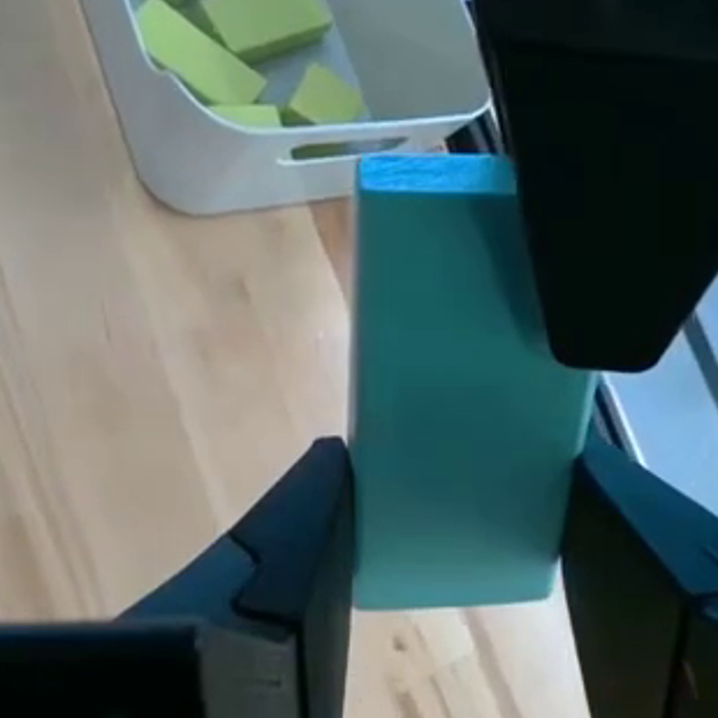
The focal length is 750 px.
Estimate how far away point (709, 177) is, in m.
0.06
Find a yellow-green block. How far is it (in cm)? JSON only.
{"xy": [265, 17], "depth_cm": 35.3}
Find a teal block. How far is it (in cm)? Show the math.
Location: (466, 397)
Edge pixels: (353, 382), (591, 382)
Span in the image = 591 - 353 = 238 px
Physical span ≈ 2.8 cm
Depth = focal length × physical span / span in the image = 750 × 2.8 / 238 = 8.8 cm
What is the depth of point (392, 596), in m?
0.10
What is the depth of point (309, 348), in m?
0.33
